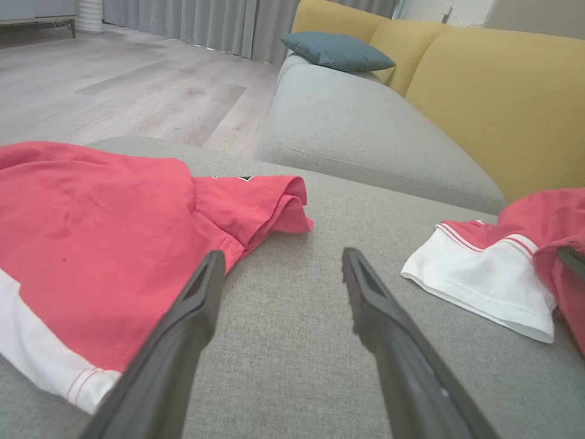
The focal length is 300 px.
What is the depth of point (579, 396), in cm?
20.5
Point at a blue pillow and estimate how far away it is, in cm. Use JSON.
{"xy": [336, 51], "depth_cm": 147.2}
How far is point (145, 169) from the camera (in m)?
0.27
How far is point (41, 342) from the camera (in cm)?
14.7
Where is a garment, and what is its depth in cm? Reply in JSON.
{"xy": [562, 214], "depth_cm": 28.1}
